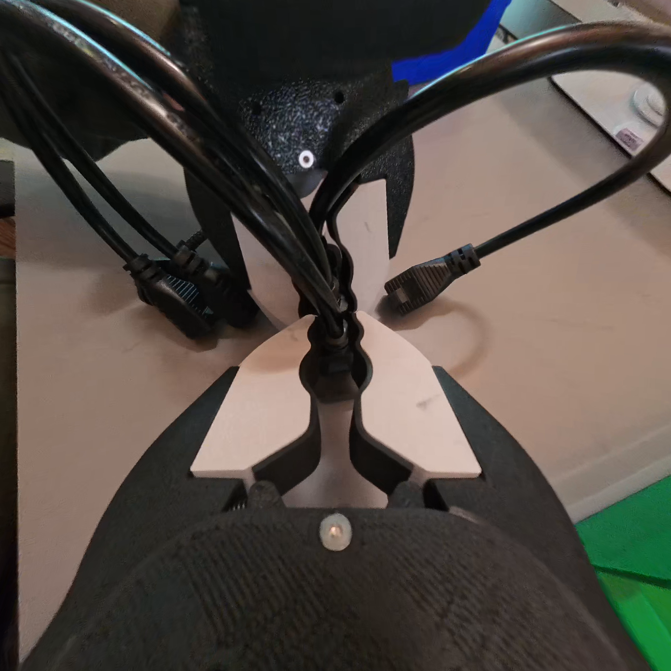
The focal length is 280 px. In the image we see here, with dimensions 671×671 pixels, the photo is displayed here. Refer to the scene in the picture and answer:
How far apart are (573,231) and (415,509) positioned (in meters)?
0.300

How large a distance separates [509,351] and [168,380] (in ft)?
0.832

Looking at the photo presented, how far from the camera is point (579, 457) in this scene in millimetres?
182

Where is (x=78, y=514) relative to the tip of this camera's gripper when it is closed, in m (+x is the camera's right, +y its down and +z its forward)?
(-0.163, 0.121, 0.034)

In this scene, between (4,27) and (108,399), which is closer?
(4,27)

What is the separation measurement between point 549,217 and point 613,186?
2.8 cm

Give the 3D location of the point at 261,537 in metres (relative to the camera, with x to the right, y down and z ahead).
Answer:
(-0.013, 0.035, 0.049)

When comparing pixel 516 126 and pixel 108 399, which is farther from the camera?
pixel 516 126

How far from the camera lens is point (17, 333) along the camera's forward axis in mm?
226

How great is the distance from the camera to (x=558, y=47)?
0.062 metres

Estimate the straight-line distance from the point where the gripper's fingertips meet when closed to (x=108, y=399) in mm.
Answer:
184

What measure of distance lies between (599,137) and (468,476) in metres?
0.404

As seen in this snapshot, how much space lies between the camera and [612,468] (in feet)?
0.589

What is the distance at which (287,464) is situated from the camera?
6.8cm

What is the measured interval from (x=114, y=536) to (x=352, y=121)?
14.1cm

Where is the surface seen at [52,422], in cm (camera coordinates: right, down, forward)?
(-20.0, 6.2, 20.0)

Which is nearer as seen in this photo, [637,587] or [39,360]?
[637,587]

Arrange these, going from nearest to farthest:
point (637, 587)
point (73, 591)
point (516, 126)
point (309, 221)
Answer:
1. point (73, 591)
2. point (309, 221)
3. point (637, 587)
4. point (516, 126)

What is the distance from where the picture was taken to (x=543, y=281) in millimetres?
230

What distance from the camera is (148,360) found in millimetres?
215

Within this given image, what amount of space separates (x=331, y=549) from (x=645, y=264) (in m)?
0.330

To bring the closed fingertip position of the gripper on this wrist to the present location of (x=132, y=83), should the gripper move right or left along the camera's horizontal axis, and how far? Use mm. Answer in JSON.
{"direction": "left", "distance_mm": 41}

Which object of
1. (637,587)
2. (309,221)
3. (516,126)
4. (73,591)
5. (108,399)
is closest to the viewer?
(73,591)

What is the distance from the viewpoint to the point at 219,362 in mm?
213

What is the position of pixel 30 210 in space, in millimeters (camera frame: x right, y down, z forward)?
(-294, -120, 272)

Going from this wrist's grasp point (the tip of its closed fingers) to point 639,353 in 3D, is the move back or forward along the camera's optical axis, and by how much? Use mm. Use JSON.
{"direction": "forward", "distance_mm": 61}

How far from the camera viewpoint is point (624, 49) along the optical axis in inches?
2.39
